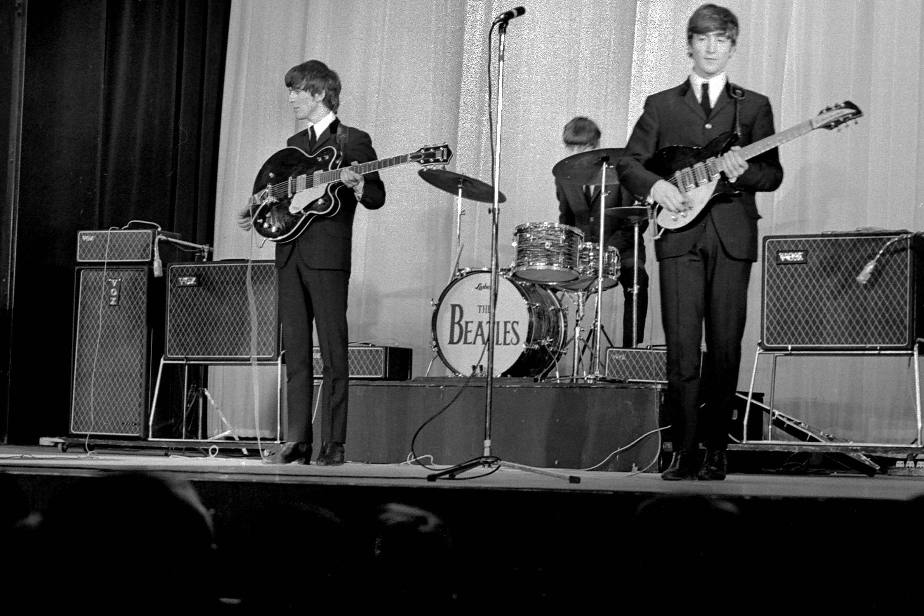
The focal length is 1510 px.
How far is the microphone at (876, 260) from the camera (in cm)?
617.2
